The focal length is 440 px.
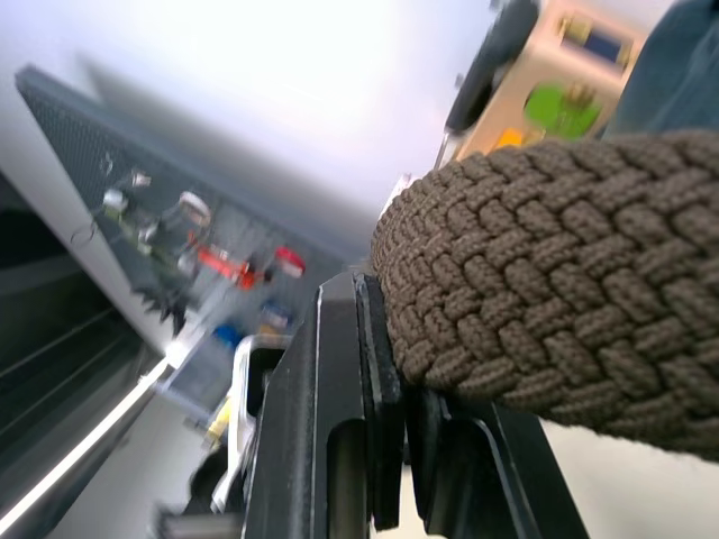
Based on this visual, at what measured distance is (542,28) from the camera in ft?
1.588

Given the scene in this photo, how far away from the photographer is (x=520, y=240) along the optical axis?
0.187 feet

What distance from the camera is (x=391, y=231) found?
2.95 inches

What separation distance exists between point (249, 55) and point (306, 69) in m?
0.128

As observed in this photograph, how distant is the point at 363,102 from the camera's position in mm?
833

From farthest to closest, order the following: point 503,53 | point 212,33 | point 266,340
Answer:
point 212,33, point 503,53, point 266,340

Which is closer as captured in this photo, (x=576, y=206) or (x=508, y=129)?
(x=576, y=206)

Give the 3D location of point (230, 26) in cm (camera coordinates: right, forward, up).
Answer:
(-24.5, 83.2, 45.8)

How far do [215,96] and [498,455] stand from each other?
1.080 meters

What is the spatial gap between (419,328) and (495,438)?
1.8cm

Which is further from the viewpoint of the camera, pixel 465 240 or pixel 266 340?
pixel 266 340

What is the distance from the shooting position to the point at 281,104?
0.926 meters

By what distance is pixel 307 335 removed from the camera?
69 millimetres

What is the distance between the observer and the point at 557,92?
51.5 centimetres

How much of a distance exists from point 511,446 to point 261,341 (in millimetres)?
187

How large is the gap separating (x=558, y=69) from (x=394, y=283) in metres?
0.534

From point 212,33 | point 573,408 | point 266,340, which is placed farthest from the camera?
point 212,33

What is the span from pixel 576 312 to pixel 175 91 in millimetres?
1169

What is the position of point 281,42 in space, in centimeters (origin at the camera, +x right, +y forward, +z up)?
(-14.4, 81.2, 41.6)

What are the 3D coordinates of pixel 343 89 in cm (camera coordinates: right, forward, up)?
(-3.0, 83.1, 33.5)

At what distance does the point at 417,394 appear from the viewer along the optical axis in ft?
0.209

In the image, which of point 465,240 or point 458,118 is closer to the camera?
point 465,240

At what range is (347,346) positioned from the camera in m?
0.064
